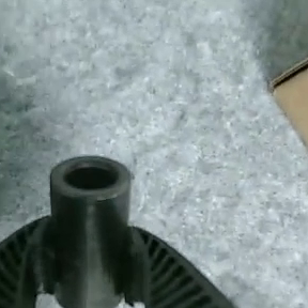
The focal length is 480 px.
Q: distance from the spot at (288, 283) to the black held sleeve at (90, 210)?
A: about 0.113 metres
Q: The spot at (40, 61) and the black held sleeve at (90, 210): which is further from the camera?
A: the spot at (40, 61)
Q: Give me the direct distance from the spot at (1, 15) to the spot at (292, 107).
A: about 0.120 metres
